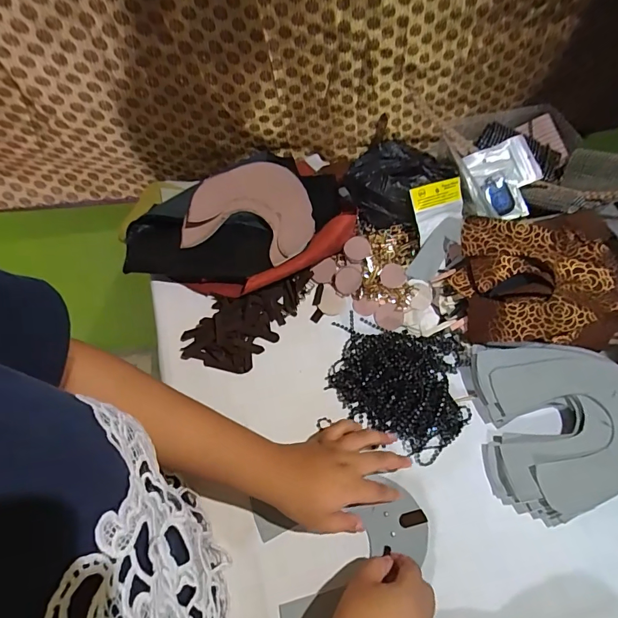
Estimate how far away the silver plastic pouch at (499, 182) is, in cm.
57.3
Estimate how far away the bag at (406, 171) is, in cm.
56.3
